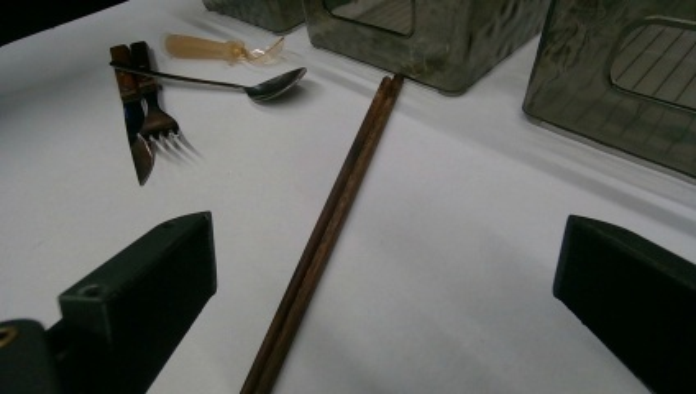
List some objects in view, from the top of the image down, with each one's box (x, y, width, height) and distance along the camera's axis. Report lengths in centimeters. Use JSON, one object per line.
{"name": "green translucent plastic bin", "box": [524, 0, 172, 182], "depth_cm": 15.8}
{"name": "green translucent plastic bin", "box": [304, 0, 244, 95], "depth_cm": 20.7}
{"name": "beige plastic fork", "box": [164, 34, 120, 30], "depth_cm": 31.5}
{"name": "fork with dark handle", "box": [130, 41, 49, 99], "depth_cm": 24.8}
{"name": "knife with wooden handle", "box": [110, 44, 44, 142], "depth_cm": 23.3}
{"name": "metal spoon", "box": [110, 61, 197, 41], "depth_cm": 24.8}
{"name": "brown wooden chopstick", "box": [241, 76, 163, 318], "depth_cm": 13.0}

